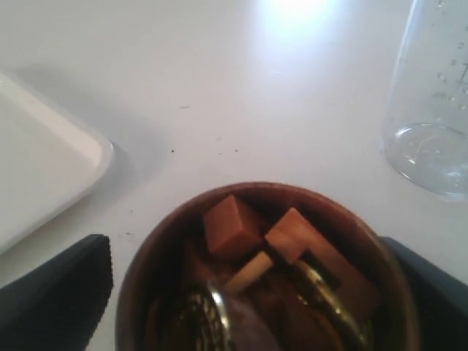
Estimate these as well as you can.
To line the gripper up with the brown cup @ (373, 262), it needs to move 1.4 inches right.
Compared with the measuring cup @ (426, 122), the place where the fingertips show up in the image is lower.
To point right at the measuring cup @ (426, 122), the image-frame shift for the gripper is up.
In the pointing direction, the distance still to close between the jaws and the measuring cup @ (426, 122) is 3.4 inches.
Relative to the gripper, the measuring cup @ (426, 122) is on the right.
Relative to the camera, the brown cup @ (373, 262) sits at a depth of 3.8 inches.
